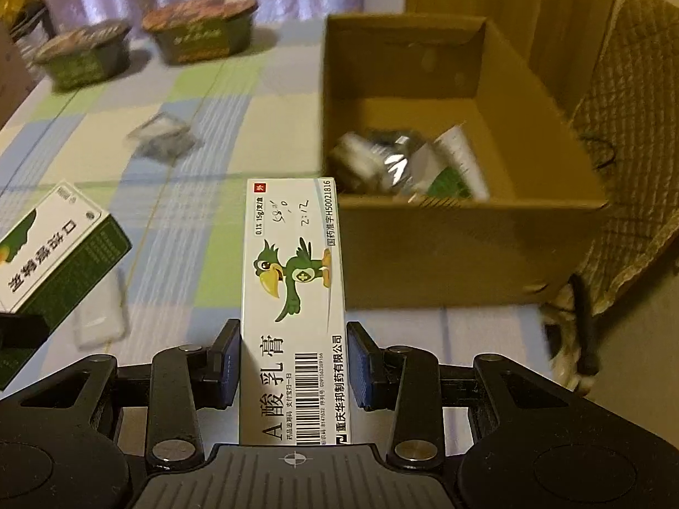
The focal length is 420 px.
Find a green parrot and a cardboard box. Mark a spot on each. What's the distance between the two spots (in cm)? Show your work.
Green parrot: pixel (302, 269), depth ≈ 14.3 cm
Cardboard box: pixel (293, 357), depth ≈ 12.9 cm
Gap in the image plane ≈ 2.7 cm
Depth gap = 14.3 − 12.9 = 1.4 cm
Straight-line distance = √(gap in the image plane² + depth gap²) = √(2.7² + 1.4²) = 3.0 cm
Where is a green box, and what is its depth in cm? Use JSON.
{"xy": [63, 247], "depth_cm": 18.3}
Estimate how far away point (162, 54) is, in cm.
71.7
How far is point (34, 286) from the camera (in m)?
0.17
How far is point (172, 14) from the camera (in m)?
0.63
